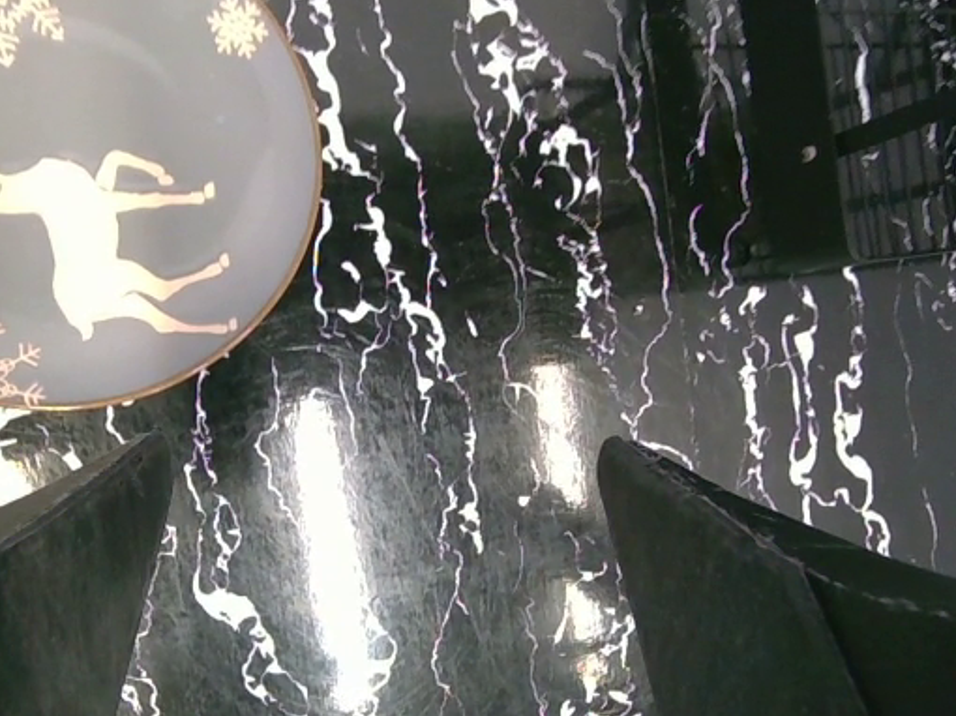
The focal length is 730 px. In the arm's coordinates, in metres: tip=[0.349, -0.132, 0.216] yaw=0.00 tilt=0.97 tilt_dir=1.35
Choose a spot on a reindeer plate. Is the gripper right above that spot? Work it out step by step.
Reindeer plate: pixel (57, 132)
Going straight down, the gripper lands at: (258, 428)
Error right in the image ~ -0.091 m
Error up in the image ~ 0.124 m
Image right, in the arm's axes = (cos(yaw), sin(yaw)) = (cos(0.00), sin(0.00)) = (1.000, 0.000)
Image up, in the arm's axes = (-sin(yaw), cos(yaw)) = (0.000, 1.000)
Move = error right * image right + error up * image up = -0.091 * (1.000, 0.000) + 0.124 * (0.000, 1.000) = (-0.091, 0.124) m
New position = tip + move = (0.349, -0.132) + (-0.091, 0.124) = (0.258, -0.008) m
Length of the move = sqrt((-0.091)**2 + 0.124**2) = 0.154 m
Lined up (within 0.02 m)? 0.154 >= 0.02, so no
